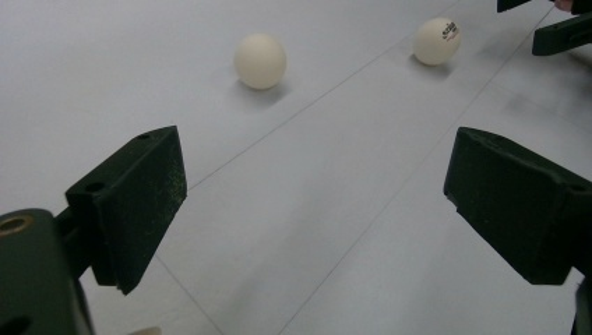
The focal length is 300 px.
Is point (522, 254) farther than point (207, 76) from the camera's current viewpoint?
No

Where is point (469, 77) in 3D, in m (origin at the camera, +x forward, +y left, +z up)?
(0.285, -0.165, 0.086)

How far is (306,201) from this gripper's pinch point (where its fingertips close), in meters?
0.08

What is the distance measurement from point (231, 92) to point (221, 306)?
6.07 inches

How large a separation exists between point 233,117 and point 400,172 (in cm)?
12.3

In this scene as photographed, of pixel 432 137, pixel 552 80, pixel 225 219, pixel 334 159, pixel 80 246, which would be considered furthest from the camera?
pixel 552 80

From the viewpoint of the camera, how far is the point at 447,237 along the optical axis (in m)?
0.18

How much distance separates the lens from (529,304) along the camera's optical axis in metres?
0.16

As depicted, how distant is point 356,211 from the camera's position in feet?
0.60

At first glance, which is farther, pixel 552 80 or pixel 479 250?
pixel 552 80

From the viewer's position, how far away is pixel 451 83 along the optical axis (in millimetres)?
276

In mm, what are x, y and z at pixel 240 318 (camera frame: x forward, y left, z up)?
(142, 26, -71)

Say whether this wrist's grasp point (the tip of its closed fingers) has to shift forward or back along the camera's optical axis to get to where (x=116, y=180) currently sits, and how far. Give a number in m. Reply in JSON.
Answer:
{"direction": "back", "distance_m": 0.042}

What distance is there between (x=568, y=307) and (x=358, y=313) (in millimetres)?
117

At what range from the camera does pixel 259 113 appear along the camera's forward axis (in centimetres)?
22.4

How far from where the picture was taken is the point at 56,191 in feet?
0.56

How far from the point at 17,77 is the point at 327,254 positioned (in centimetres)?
25.6

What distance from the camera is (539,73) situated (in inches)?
11.90

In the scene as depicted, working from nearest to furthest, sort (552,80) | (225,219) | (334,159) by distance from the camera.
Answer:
(225,219) → (334,159) → (552,80)

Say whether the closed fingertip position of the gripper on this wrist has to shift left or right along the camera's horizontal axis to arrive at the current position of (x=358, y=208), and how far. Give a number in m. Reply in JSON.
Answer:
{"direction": "right", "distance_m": 0.033}

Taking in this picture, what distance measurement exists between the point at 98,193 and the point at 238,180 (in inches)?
4.95

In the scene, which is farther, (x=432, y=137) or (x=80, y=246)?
(x=432, y=137)

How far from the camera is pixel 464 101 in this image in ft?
0.86

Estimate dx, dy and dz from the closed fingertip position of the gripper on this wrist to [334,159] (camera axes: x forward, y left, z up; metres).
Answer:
(0.098, -0.021, 0.001)

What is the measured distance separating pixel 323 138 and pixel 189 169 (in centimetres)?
9.3

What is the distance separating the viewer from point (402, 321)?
0.15 m

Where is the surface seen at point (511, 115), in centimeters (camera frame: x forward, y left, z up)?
(25.8, -18.5, 4.5)
